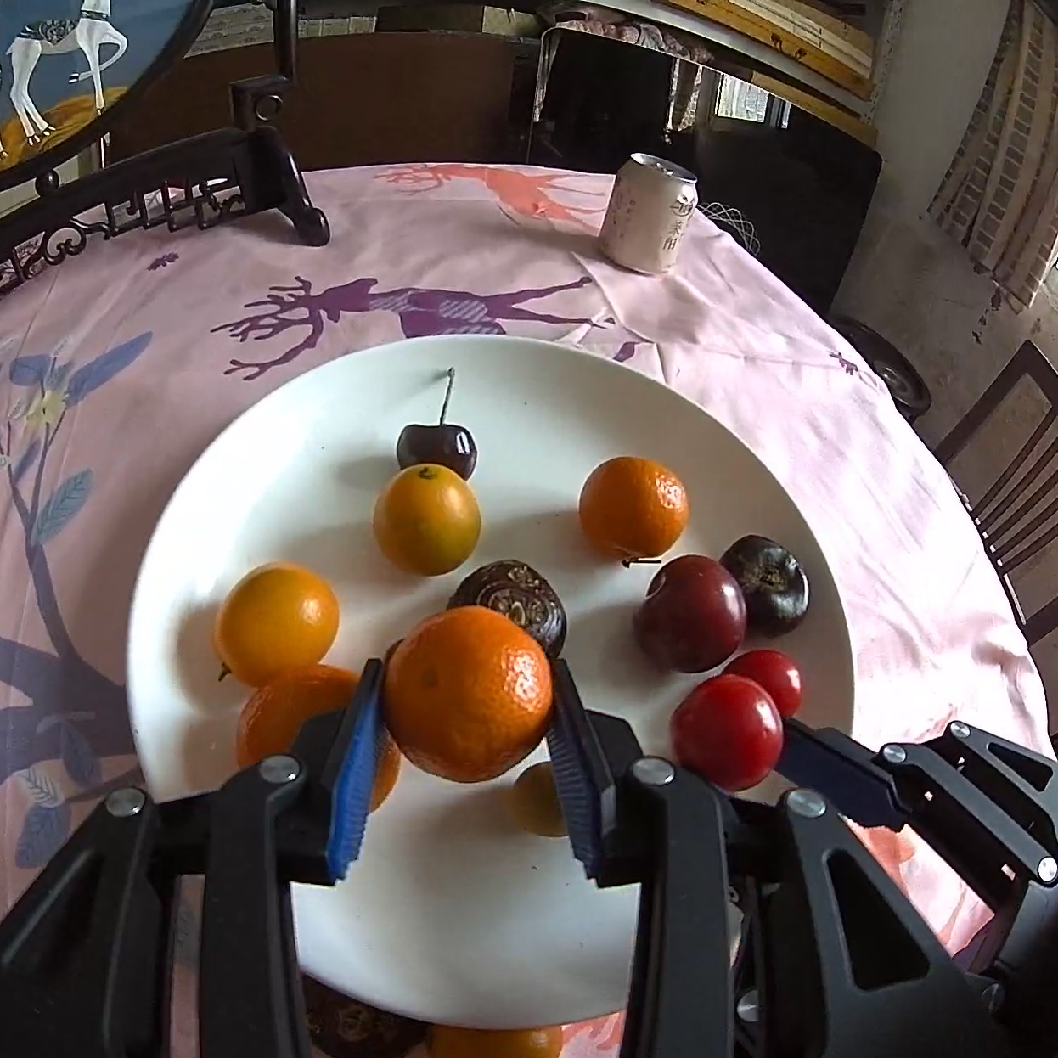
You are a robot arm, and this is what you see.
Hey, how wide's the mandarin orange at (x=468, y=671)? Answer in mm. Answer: 38 millimetres
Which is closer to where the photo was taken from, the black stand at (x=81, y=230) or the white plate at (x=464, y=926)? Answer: The white plate
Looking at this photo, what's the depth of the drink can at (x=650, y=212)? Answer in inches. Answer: 12.2 inches
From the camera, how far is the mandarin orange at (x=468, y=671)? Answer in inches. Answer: 4.0 inches
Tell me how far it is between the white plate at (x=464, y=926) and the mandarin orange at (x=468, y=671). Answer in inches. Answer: 3.5 inches
